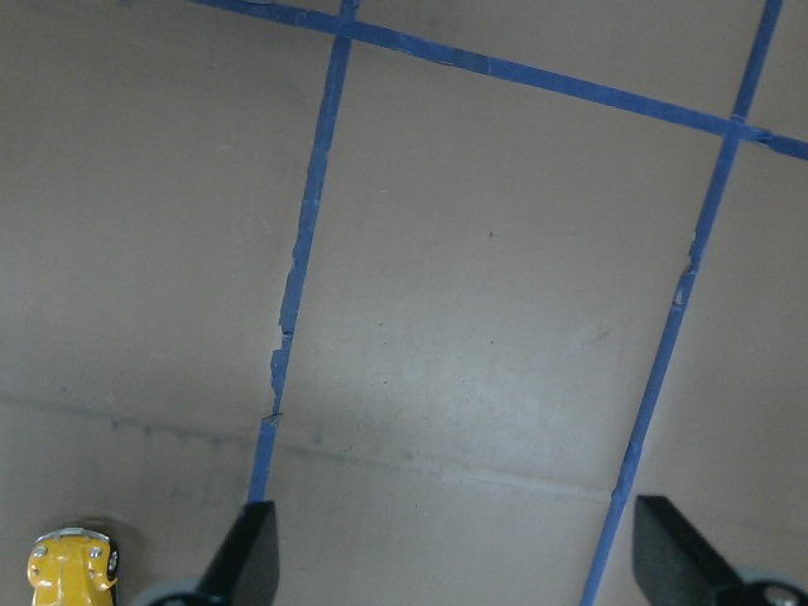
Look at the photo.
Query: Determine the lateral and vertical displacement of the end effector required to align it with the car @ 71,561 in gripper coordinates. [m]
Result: 0.216 meters to the left / 0.115 meters down
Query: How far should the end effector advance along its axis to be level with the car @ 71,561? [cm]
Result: about 18.3 centimeters
